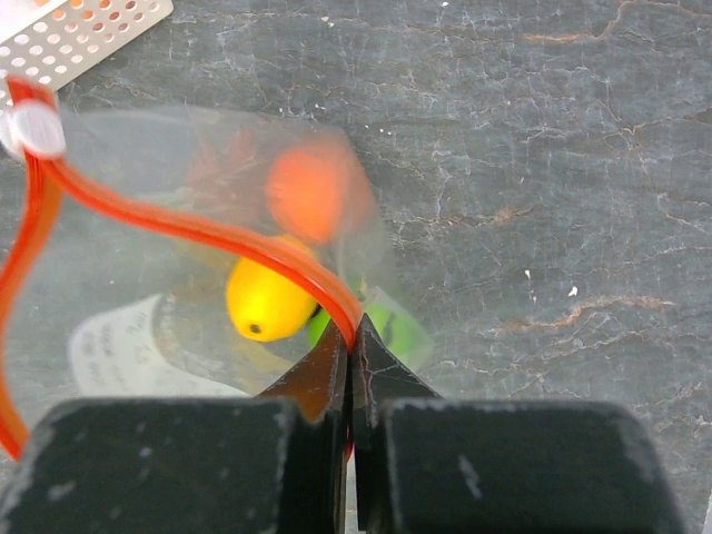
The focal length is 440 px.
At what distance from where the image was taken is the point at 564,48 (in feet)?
1.318

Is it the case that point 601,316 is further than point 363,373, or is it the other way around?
point 601,316

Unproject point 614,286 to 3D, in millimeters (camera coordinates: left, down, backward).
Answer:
(-242, 17, -402)

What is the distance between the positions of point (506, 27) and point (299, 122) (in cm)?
21.2

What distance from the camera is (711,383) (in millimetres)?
410

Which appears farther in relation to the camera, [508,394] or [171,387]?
[508,394]

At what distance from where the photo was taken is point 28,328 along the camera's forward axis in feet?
1.162

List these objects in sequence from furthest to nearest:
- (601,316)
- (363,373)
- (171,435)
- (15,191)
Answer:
(601,316) → (15,191) → (363,373) → (171,435)

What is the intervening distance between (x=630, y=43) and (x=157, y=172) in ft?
1.474

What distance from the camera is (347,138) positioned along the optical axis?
0.382 m

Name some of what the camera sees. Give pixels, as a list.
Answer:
- red-orange zipper strip [199,231]

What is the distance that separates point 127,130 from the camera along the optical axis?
1.187 ft

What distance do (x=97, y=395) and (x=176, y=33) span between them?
12.33 inches

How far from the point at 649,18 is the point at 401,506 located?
534 mm

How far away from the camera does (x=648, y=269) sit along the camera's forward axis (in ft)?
1.331

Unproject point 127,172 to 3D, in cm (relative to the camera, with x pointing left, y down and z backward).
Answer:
(19.0, -7.9, -35.9)

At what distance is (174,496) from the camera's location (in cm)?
3.0

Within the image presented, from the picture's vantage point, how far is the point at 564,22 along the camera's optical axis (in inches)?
15.83
